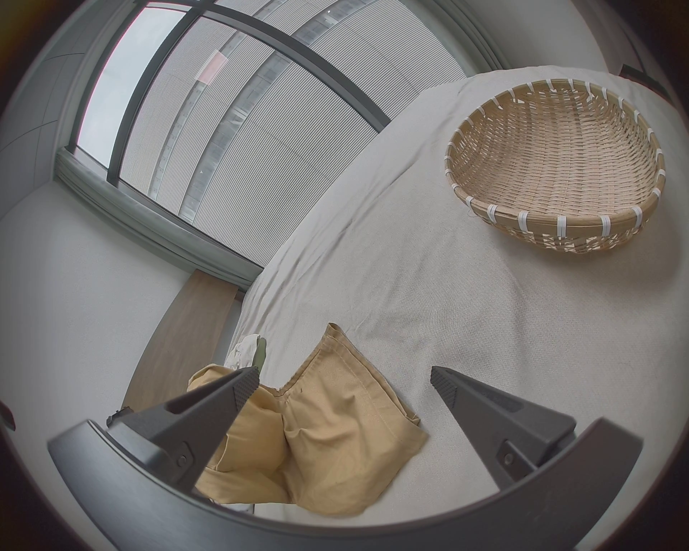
camera-to-pixel (376,279) distance: 33 centimetres
viewer distance to pixel (210,291): 122 centimetres
more remote of pixel (227,168) and pixel (231,205): pixel (231,205)
camera depth of pixel (197,144): 85 centimetres
farther from camera (pixel (387,410) vs pixel (183,254)): pixel (183,254)
d(pixel (387,410), pixel (183,254)): 160 centimetres
pixel (210,291) distance from pixel (197,144): 104 centimetres
